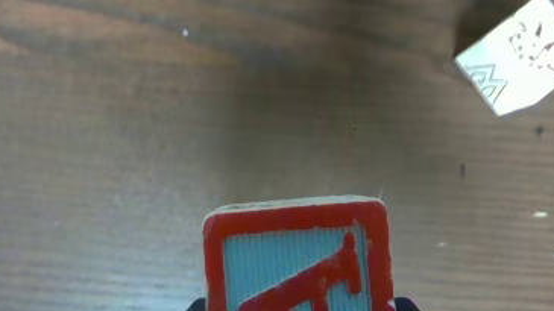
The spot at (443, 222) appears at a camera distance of 199 mm.
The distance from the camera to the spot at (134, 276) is 193 mm.
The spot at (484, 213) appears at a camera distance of 200 mm.
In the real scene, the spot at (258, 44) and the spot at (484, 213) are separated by 116 mm, point to point.
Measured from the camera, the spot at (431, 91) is 203 mm away.
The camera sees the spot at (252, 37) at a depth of 202 mm.
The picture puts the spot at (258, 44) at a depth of 202 mm.
